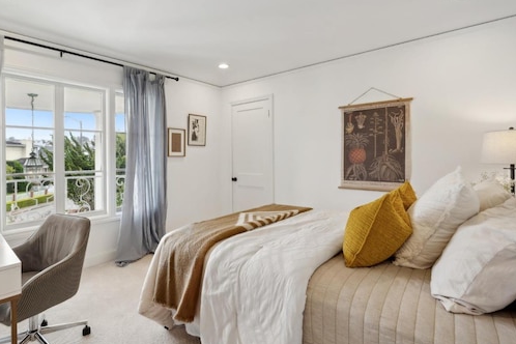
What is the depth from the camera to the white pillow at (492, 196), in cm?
165.9
